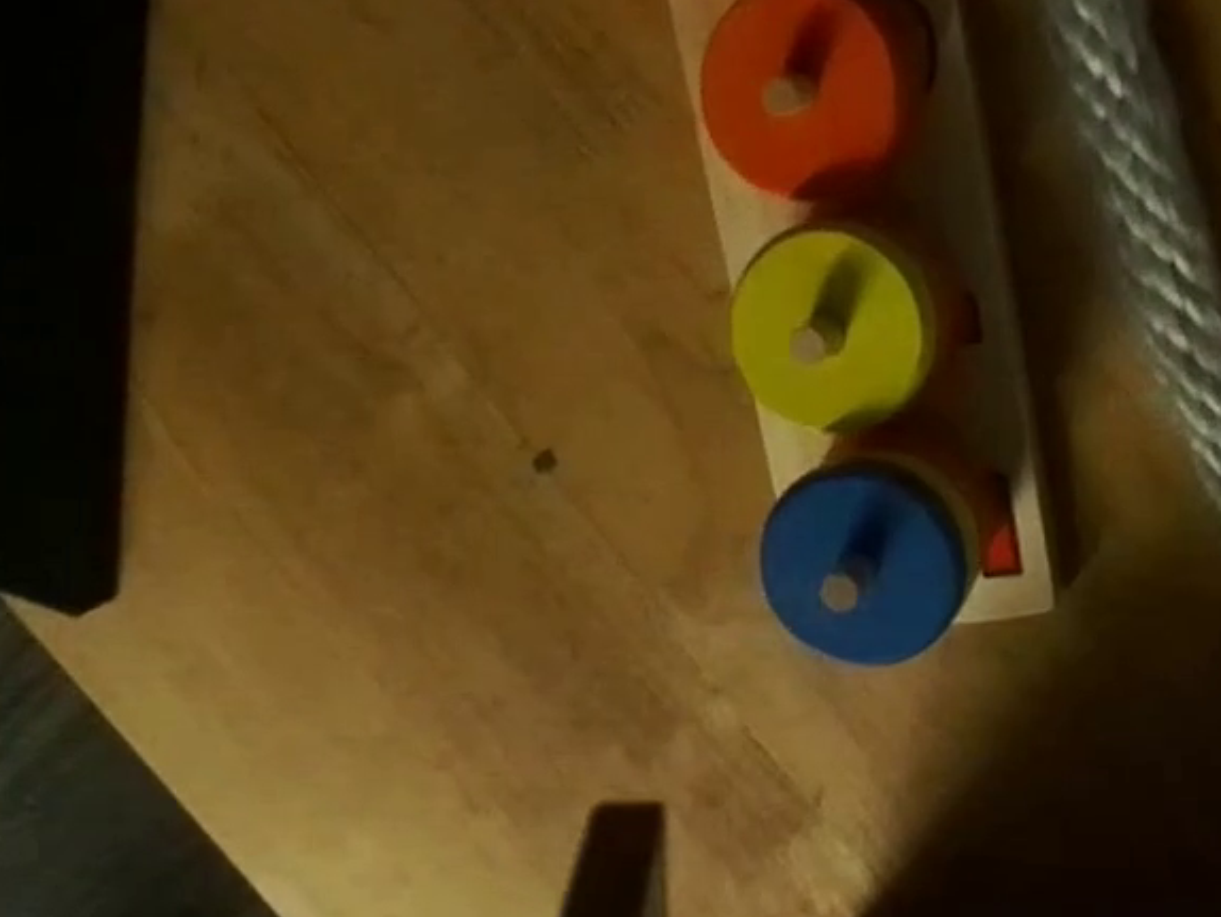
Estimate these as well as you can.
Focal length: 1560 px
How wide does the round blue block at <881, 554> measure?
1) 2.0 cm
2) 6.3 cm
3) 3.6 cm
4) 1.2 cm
3) 3.6 cm
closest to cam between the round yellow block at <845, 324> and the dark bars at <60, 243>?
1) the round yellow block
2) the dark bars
1) the round yellow block
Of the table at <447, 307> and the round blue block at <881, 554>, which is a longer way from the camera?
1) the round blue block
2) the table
2) the table
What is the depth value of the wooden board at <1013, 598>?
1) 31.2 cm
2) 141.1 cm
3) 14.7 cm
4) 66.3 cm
1) 31.2 cm
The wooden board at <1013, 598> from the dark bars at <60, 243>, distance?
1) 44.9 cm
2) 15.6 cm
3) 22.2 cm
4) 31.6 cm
3) 22.2 cm
